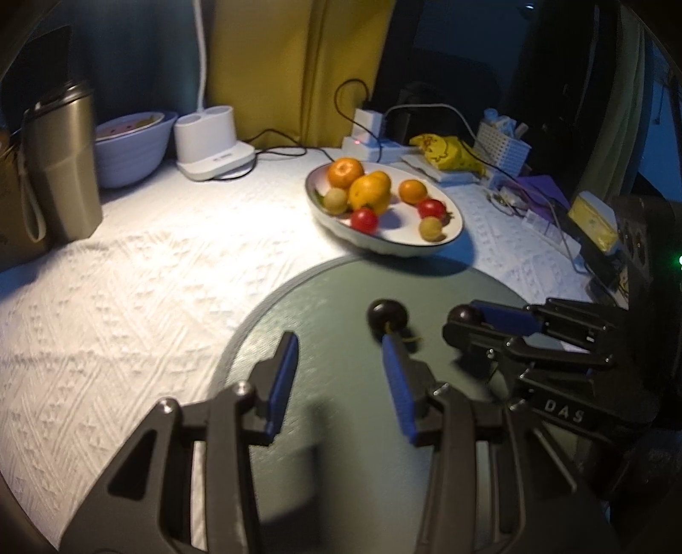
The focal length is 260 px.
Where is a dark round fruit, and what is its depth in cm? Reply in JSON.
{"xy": [382, 312], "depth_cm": 16.3}
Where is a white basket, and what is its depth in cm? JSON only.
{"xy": [505, 152], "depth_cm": 40.9}
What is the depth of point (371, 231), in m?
0.234
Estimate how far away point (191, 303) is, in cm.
16.5
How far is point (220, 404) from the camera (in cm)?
6.8
